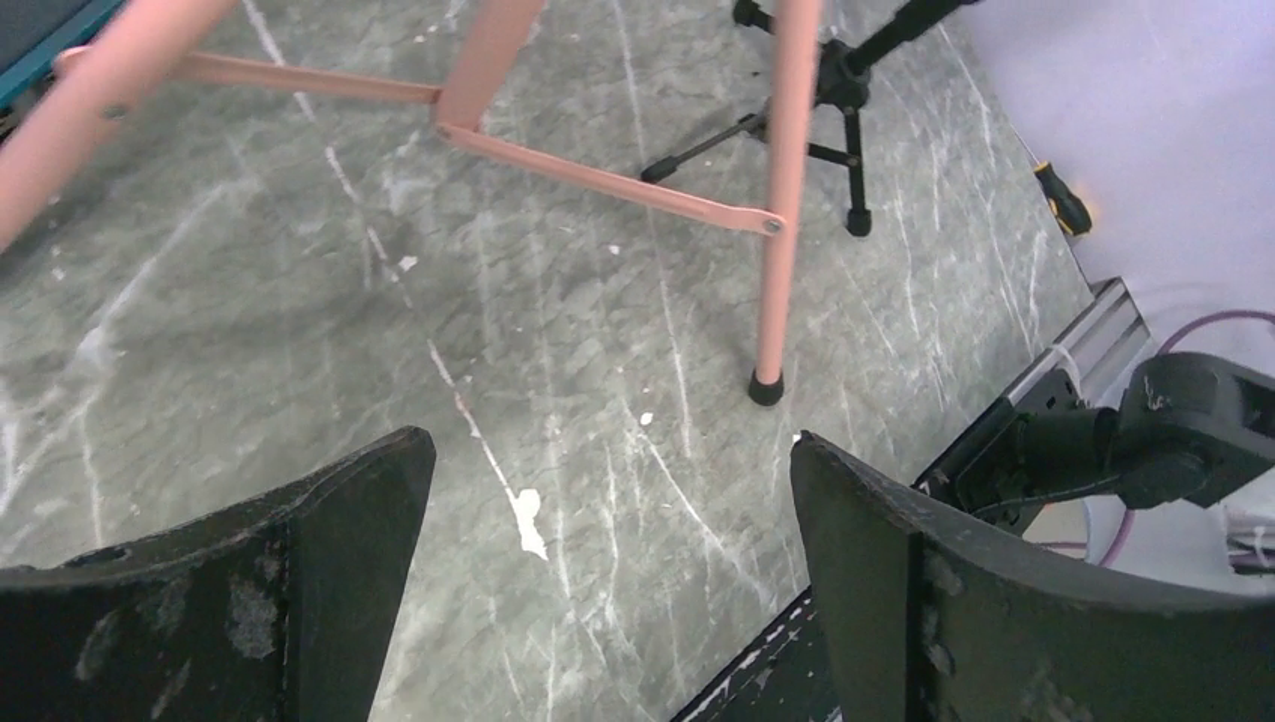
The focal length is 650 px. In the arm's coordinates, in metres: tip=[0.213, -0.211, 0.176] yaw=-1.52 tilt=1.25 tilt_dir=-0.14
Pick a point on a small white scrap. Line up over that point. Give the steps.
Small white scrap: pixel (526, 521)
Going straight down, the gripper lands at: (433, 499)
Error right in the image ≈ 0.044 m
Error up in the image ≈ -0.007 m
Image right, in the arm's axes = (cos(yaw), sin(yaw)) = (cos(-1.52), sin(-1.52)) = (0.051, -0.999)
Image up, in the arm's axes = (-sin(yaw), cos(yaw)) = (0.999, 0.051)
Move = error right · image right + error up · image up = 0.044 · (0.051, -0.999) + (-0.007) · (0.999, 0.051) = (-0.005, -0.044) m
Target = tip + move = (0.213, -0.211) + (-0.005, -0.044) = (0.208, -0.255) m
Length of the move = √((-0.005)² + (-0.044)²) = 0.044 m
Already lined up (within 0.02 m)? 0.044 ≥ 0.02, so no
